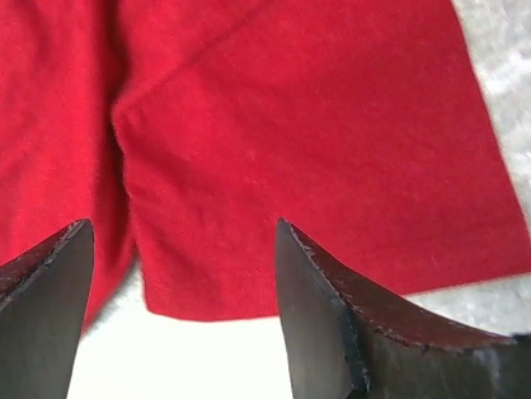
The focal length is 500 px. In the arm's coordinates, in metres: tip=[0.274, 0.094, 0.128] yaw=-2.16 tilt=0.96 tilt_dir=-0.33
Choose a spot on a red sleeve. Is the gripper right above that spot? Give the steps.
Red sleeve: pixel (316, 137)
Where the gripper would land: (269, 215)
Gap right in the image ~ 0.024 m
Gap up in the image ~ 0.039 m
Image right, in the arm's axes = (cos(yaw), sin(yaw)) = (cos(-2.16), sin(-2.16)) = (-0.556, -0.831)
Image up, in the arm's axes = (-sin(yaw), cos(yaw)) = (0.831, -0.556)
Move = gap right * image right + gap up * image up = 0.024 * (-0.556, -0.831) + 0.039 * (0.831, -0.556) = (0.019, -0.042) m
Goal = tip + move = (0.274, 0.094) + (0.019, -0.042) = (0.293, 0.052) m
Distance to move = sqrt(0.019**2 + (-0.042)**2) = 0.046 m
Lined up (within 0.02 m)? 0.046 >= 0.02, so no
